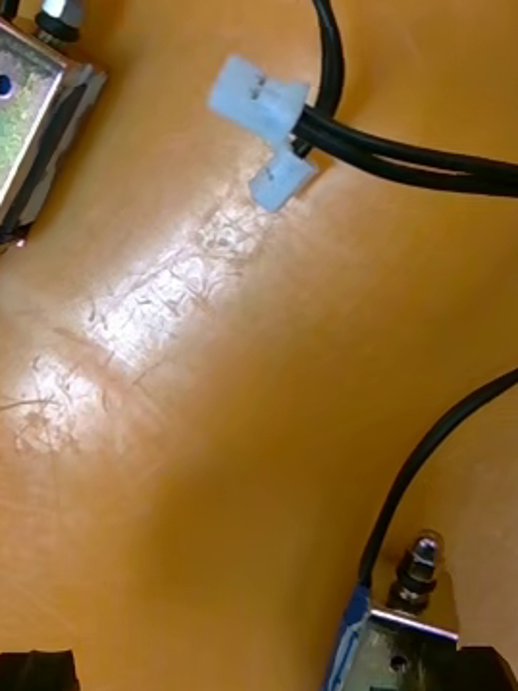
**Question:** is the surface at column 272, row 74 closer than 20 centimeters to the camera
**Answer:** yes

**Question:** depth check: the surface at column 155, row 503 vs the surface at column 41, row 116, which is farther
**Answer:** the surface at column 155, row 503

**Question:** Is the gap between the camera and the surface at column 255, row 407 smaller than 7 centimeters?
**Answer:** no

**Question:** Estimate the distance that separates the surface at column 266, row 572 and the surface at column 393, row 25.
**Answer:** around 8.5 centimeters

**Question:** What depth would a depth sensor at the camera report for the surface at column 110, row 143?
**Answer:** around 10.9 centimeters

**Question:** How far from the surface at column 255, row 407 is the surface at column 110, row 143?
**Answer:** around 4.5 centimeters

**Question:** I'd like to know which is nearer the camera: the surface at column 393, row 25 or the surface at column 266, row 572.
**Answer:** the surface at column 393, row 25

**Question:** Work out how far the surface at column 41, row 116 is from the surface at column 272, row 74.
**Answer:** around 3.2 centimeters

